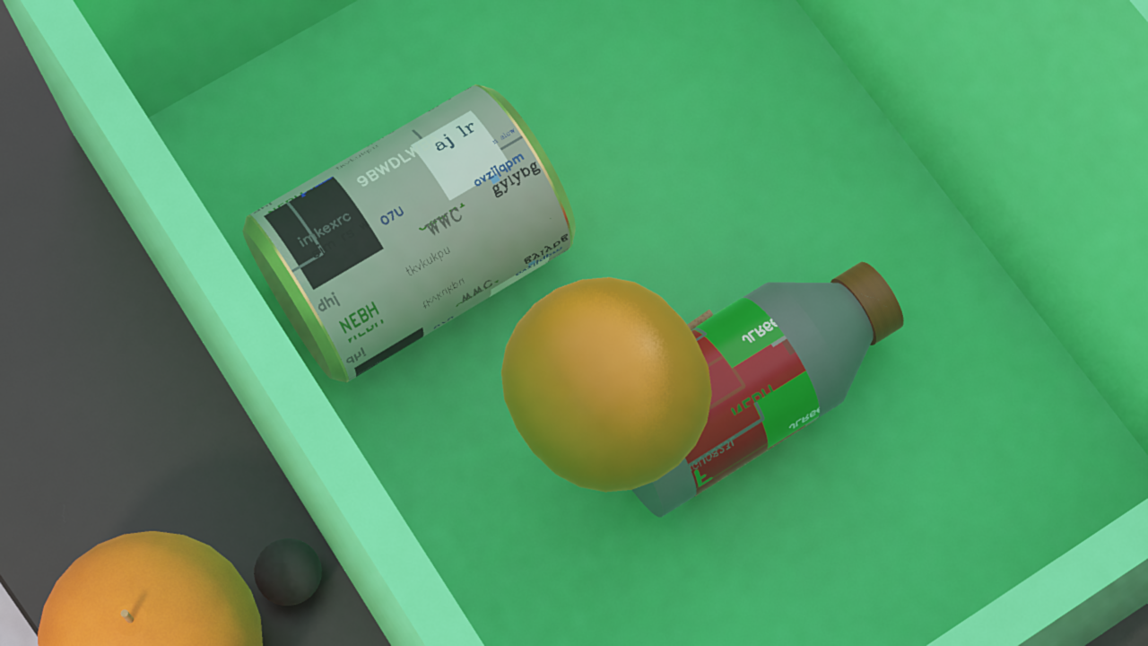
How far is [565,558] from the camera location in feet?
2.672

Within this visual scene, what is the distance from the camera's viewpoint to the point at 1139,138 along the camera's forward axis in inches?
27.35

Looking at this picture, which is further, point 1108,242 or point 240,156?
point 240,156

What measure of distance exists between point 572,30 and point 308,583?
261 millimetres

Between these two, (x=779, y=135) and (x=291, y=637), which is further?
(x=779, y=135)

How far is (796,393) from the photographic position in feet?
2.587

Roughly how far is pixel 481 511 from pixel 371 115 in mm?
177

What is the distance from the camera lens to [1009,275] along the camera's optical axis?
2.801ft

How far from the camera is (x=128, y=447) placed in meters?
0.834

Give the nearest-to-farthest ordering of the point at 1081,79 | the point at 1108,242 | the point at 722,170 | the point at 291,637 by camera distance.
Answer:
the point at 1081,79 → the point at 1108,242 → the point at 291,637 → the point at 722,170

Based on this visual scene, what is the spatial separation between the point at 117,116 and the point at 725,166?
1.003ft

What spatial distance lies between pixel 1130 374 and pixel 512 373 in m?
0.243

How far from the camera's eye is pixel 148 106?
2.864ft

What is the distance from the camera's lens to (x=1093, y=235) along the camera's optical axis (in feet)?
2.508

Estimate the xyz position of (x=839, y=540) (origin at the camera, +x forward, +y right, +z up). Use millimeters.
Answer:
(816, 102, -84)

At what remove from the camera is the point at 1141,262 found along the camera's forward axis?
2.435 feet

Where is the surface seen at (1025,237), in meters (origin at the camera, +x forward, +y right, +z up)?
(0.819, 0.174, 0.033)

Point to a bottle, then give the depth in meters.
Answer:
[777, 371], 0.785 meters
